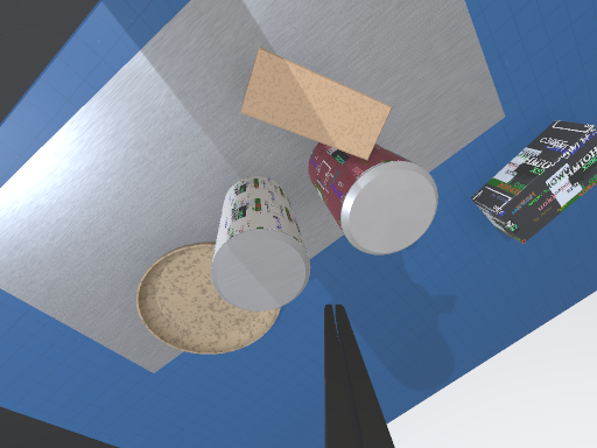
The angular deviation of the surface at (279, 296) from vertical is 89°.
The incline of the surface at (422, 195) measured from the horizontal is 0°.
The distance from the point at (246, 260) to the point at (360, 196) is 8.1cm.
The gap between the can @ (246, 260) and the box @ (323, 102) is 5.9cm.
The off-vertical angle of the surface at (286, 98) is 90°.
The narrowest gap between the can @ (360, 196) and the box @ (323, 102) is 0.6cm.
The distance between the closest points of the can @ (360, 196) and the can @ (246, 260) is 2.7cm.
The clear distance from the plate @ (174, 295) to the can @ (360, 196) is 9.2cm.
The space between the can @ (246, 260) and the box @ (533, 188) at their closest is 21.1cm.
